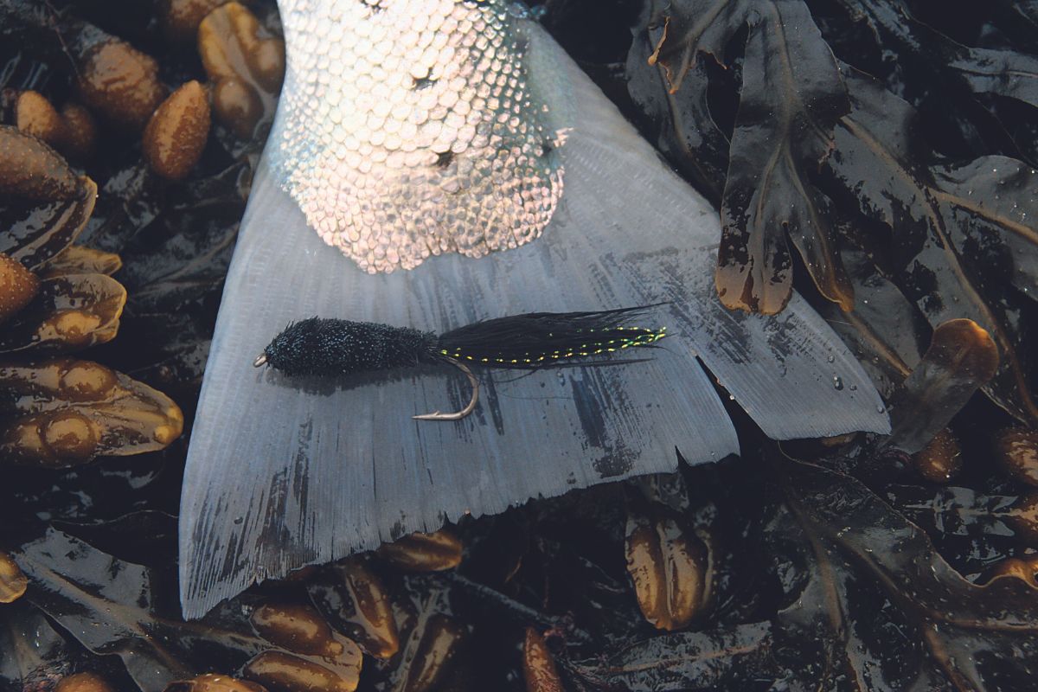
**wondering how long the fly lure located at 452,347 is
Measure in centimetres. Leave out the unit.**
7.3

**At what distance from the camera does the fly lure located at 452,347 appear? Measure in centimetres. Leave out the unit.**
15.8

